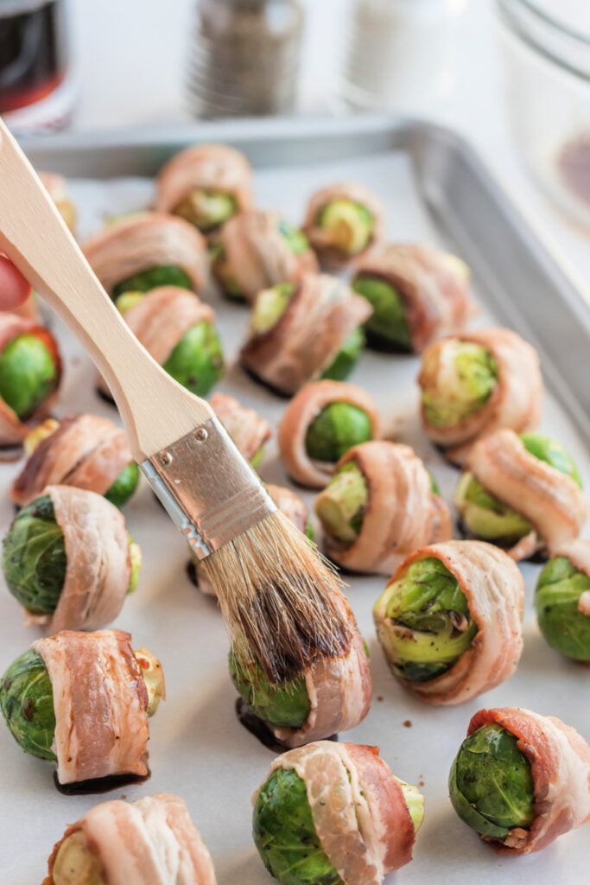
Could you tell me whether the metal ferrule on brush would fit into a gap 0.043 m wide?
Yes.

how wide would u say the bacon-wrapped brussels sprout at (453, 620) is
0.037 m.

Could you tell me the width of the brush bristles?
0.034 m.

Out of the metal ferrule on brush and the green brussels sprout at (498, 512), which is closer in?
The metal ferrule on brush.

